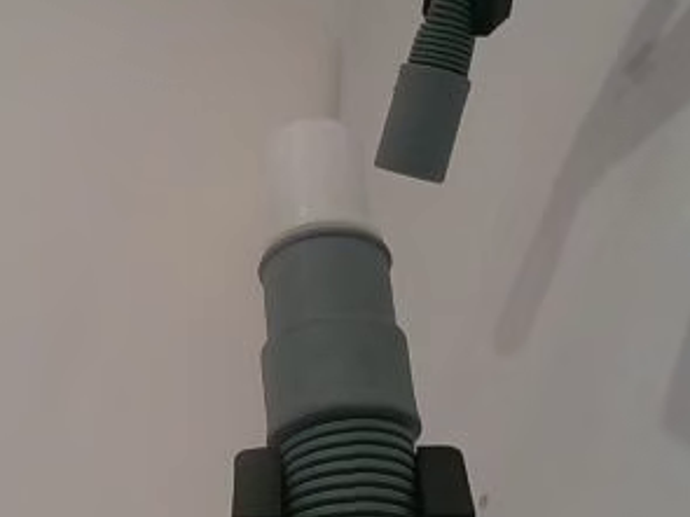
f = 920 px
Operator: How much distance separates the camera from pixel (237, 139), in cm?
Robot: 61.8 cm
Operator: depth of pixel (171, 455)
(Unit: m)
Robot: 0.476 m
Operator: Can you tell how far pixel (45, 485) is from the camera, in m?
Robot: 0.424 m
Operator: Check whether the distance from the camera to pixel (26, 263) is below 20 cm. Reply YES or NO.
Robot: NO
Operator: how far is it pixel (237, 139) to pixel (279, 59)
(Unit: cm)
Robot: 7.9 cm
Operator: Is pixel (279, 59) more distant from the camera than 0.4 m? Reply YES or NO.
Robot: YES
